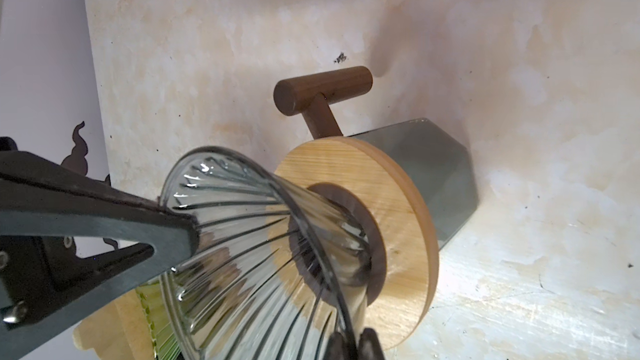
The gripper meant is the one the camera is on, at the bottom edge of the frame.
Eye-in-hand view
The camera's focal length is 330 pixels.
fingertips—the dripper located at (251, 277) distance? (in m)
0.090 m away.
What planar nudge makes the fingers point straight at the dark wooden T-handle located at (323, 91)? (in m)
The move is 0.015 m to the left and 0.030 m up.
I need the approach-axis distance from the fingertips to the dark wooden T-handle located at (323, 91). (in m)
0.134 m ahead.
